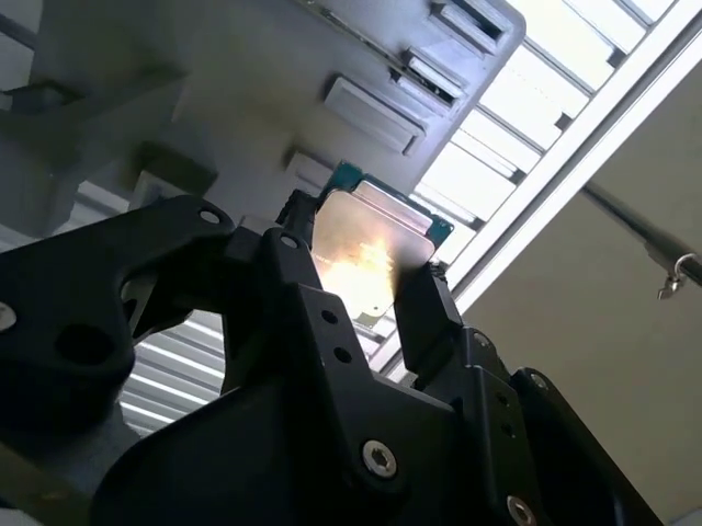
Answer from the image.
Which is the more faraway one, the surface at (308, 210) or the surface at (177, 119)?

The surface at (177, 119), by depth.

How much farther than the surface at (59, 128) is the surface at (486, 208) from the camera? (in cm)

15.6 cm behind.

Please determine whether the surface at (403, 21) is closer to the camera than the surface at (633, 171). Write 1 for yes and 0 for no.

1

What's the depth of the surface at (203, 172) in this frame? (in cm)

26.0 cm from the camera.

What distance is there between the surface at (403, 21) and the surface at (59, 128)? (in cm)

Roughly 16.9 cm in a straight line.

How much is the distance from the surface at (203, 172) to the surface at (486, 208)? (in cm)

Estimated: 18.1 cm.

